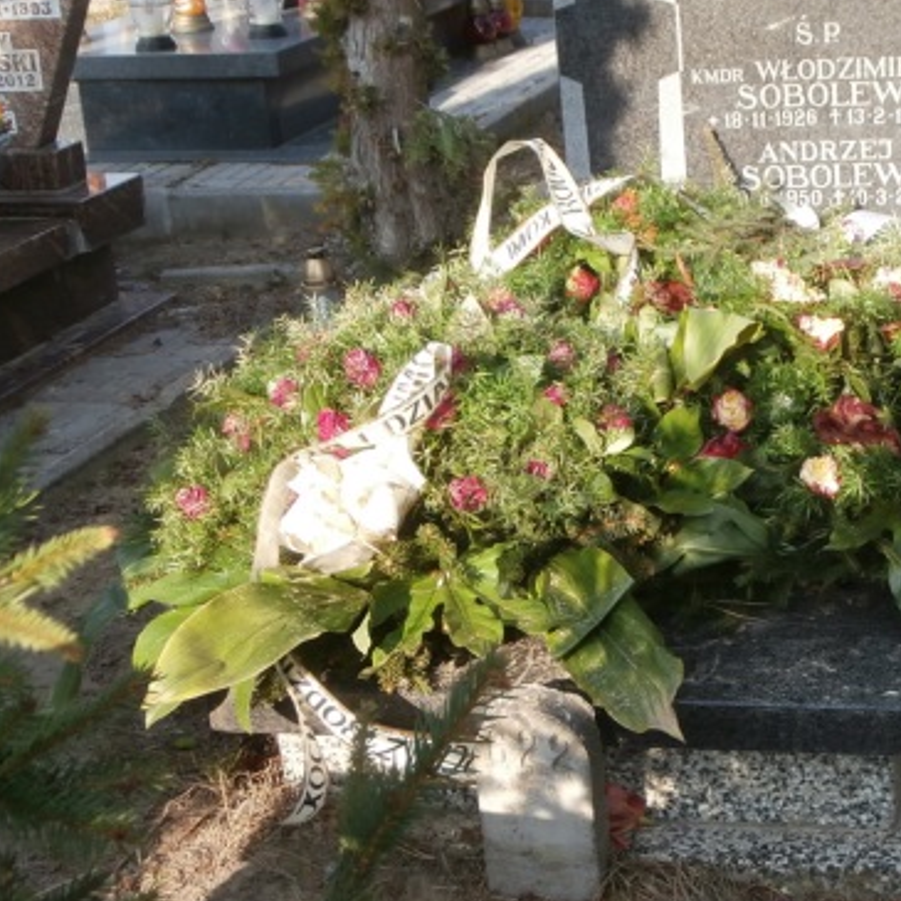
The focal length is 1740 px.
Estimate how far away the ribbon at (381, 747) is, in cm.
222.0
